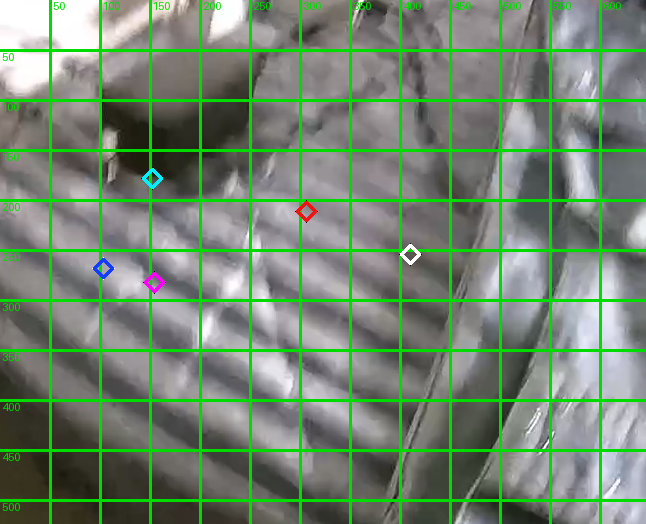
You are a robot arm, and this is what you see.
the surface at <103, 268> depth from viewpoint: 0.227m
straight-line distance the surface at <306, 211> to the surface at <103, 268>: 0.089m
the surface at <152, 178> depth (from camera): 0.256m
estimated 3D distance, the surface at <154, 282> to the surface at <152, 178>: 0.056m
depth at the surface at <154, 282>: 0.225m
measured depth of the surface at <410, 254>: 0.248m
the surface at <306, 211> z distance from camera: 0.257m
